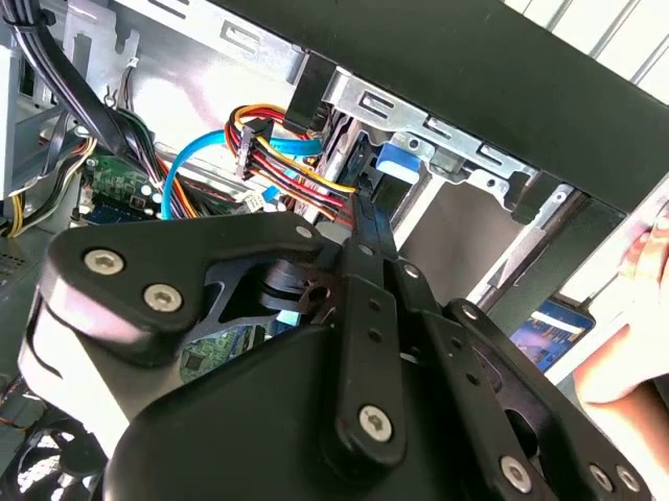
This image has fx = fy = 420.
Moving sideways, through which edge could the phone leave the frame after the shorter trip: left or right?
Right
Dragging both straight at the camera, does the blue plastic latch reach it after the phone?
No
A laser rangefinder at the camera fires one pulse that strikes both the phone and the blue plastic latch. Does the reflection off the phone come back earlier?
No
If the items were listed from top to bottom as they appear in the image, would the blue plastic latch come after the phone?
No
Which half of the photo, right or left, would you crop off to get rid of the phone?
Right
